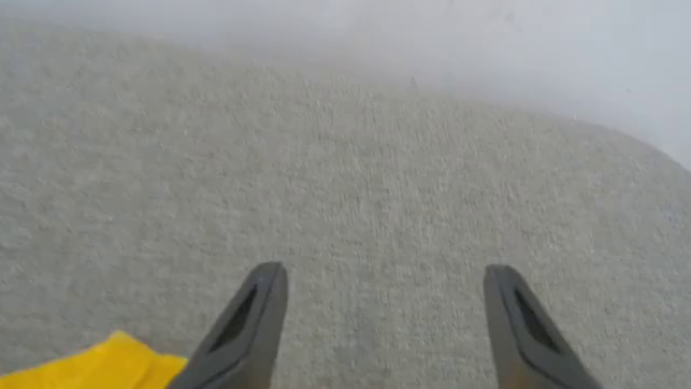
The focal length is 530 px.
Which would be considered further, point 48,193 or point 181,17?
point 181,17

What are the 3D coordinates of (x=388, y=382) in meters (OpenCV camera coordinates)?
(0.014, 0.061, 0.170)

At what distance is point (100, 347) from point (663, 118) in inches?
16.50

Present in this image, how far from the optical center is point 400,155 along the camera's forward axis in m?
0.24

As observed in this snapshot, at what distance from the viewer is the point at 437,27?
34.8 cm

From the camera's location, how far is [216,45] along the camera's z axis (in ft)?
1.21

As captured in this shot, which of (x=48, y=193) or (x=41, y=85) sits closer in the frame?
(x=48, y=193)

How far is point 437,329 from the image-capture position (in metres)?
0.19

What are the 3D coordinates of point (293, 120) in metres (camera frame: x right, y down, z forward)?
(-0.023, -0.032, 0.237)

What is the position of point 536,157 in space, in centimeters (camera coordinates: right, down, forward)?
(9.8, -1.9, 26.6)

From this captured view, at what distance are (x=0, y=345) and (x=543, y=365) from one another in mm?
145

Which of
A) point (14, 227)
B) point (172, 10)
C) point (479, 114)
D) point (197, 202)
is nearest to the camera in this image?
point (14, 227)

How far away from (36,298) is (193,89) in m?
0.11

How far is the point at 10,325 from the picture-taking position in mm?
154

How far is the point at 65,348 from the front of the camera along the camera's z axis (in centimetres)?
15.3

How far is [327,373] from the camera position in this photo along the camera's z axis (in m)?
0.17

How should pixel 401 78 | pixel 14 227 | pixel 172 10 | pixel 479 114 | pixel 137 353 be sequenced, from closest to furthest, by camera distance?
pixel 137 353, pixel 14 227, pixel 479 114, pixel 172 10, pixel 401 78

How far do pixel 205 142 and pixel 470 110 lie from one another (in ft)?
0.46

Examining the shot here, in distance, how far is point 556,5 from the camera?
0.33 meters

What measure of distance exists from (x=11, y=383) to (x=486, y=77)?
33.2 cm

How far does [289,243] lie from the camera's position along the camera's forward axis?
0.636 feet

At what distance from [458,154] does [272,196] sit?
0.311 feet

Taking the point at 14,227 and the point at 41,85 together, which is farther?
the point at 41,85
